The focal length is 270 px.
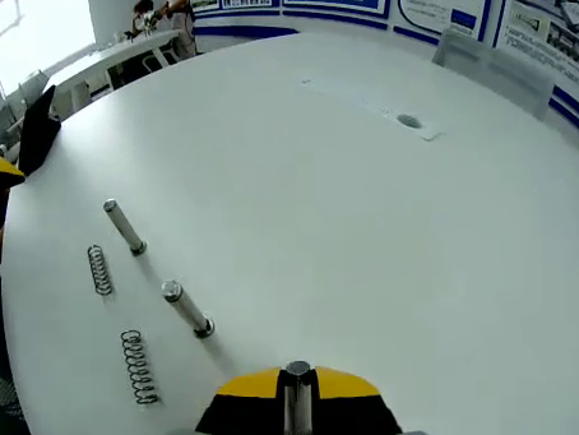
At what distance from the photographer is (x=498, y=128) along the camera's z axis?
16.10 inches

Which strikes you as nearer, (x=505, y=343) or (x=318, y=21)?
(x=505, y=343)

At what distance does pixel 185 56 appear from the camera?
2.023 m

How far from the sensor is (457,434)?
10.8 cm

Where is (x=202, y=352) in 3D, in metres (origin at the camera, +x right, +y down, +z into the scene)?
(-0.060, 0.090, 0.158)

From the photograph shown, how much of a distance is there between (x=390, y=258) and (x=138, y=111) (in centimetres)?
49.9

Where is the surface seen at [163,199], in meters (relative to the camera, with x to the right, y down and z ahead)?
(-0.130, -0.021, 0.259)

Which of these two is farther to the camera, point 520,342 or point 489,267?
point 489,267

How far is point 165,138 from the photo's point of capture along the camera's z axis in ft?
1.139

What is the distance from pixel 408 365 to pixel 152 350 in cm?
18.0

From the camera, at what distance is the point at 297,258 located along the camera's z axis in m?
0.209

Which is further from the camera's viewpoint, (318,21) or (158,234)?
(318,21)

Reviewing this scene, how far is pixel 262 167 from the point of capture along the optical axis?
287 millimetres

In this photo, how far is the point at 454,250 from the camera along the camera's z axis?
211 millimetres

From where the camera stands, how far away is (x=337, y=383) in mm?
84

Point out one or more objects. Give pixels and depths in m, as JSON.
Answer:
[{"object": "end pin", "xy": [296, 379], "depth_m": 0.106}]

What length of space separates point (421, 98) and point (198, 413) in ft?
1.900

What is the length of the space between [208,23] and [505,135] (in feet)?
13.519
